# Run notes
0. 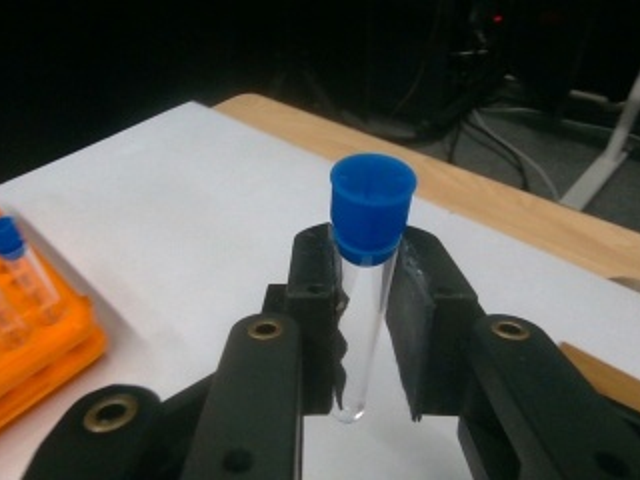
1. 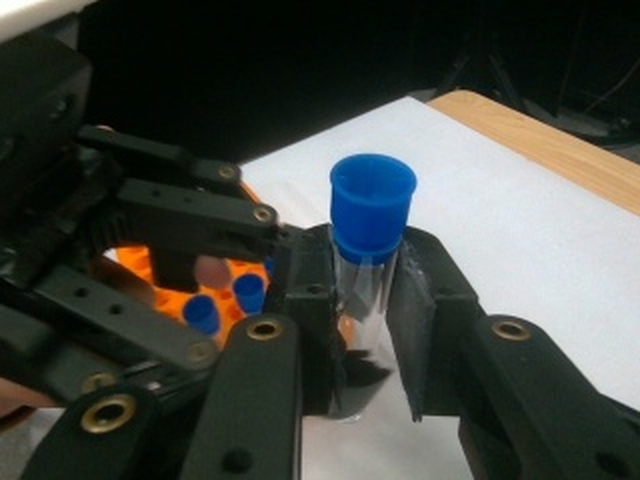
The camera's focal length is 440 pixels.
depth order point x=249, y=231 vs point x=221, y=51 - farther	point x=221, y=51
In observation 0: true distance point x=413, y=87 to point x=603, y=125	850 millimetres
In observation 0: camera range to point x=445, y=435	244 millimetres
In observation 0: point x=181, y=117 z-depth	567 millimetres
